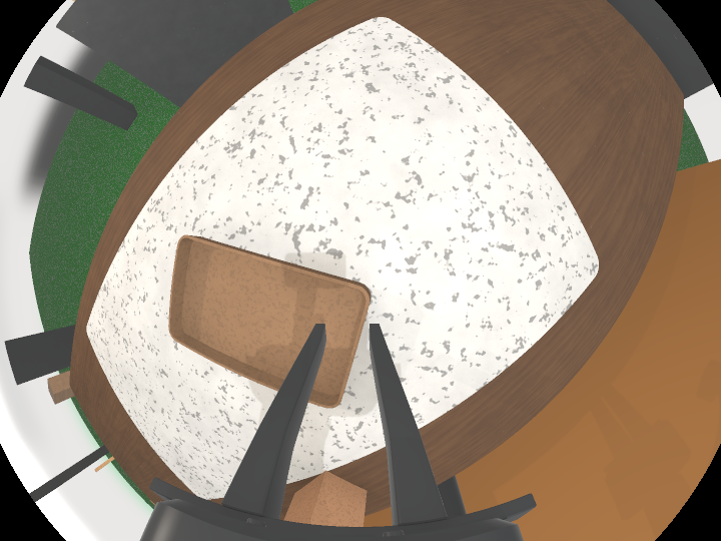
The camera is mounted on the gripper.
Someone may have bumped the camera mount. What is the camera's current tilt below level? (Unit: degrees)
84°
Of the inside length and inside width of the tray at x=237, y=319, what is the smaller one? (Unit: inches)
4.1 in
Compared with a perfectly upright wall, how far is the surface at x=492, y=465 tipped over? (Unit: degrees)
0°
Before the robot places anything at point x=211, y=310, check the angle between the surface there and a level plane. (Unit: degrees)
0°
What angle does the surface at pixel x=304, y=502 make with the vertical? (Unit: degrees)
0°
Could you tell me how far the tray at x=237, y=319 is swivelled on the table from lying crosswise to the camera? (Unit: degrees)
15°
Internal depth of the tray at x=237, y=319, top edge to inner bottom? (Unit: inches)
0.7 in
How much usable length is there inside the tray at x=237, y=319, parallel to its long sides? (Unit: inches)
7.2 in
